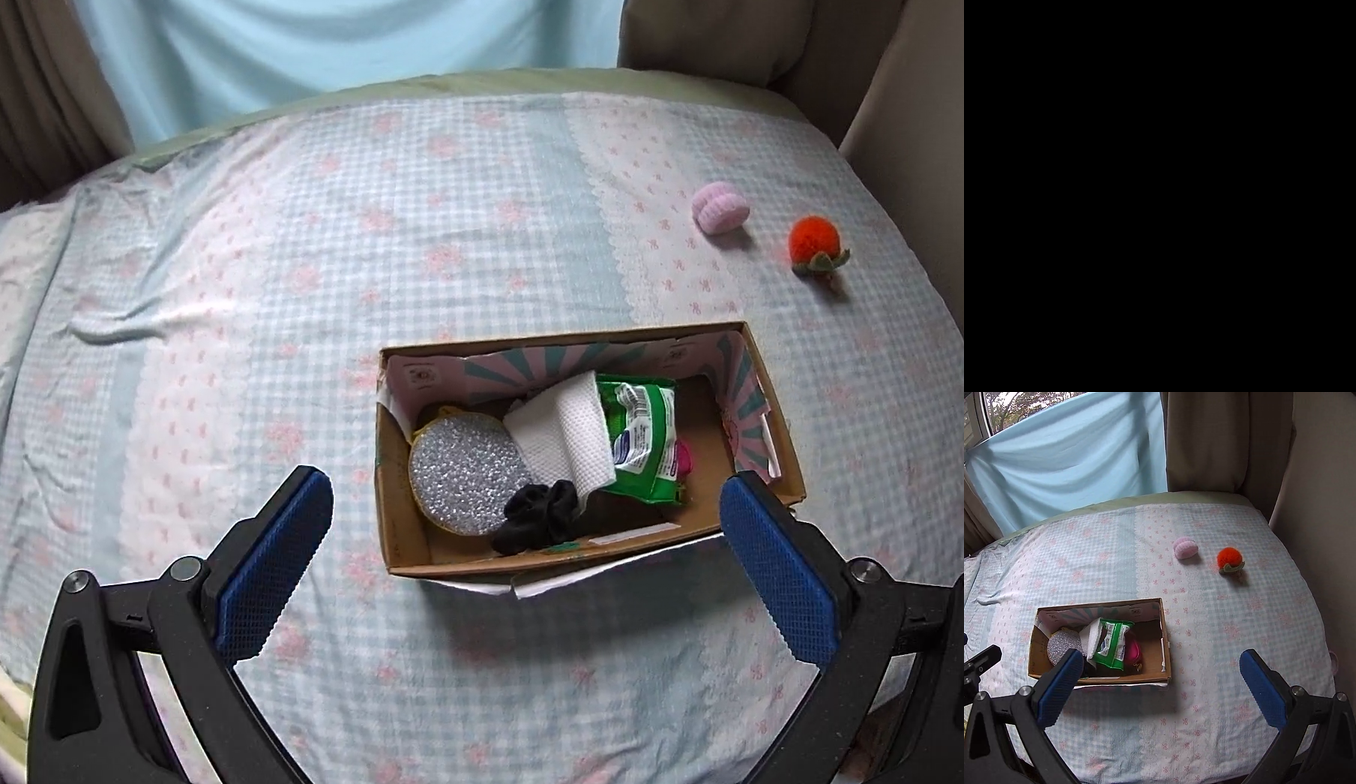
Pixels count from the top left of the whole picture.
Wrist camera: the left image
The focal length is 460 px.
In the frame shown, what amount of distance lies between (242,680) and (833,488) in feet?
2.04

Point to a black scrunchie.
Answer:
[539,519]

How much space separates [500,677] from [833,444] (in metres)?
0.41

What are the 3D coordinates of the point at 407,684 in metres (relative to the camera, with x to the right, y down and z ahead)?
(-0.070, 0.255, 0.341)

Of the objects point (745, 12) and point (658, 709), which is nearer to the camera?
point (658, 709)

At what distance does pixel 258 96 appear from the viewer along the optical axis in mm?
857

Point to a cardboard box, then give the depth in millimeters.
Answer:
(770,399), 328 millimeters

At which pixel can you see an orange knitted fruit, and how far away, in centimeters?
(816, 244), 43.8 centimeters

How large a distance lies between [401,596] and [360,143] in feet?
1.99

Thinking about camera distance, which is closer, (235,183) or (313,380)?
(313,380)

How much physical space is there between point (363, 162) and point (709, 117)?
0.57 meters

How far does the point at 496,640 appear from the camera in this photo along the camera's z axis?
35.6 cm

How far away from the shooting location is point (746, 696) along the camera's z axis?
0.30m

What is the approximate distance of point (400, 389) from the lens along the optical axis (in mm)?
381

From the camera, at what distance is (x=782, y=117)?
24.25 inches

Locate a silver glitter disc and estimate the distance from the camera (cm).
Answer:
(464, 474), 37.8 cm

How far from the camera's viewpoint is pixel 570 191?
548 mm

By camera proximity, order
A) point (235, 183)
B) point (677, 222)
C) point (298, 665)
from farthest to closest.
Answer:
point (235, 183), point (677, 222), point (298, 665)

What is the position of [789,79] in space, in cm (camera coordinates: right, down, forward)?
(63.8, -64.7, 64.2)

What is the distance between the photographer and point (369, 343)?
477 mm

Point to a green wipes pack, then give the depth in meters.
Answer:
(643, 444), 0.338 meters

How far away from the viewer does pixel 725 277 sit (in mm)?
487

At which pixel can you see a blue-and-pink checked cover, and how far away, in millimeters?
(227, 331), 494 millimeters
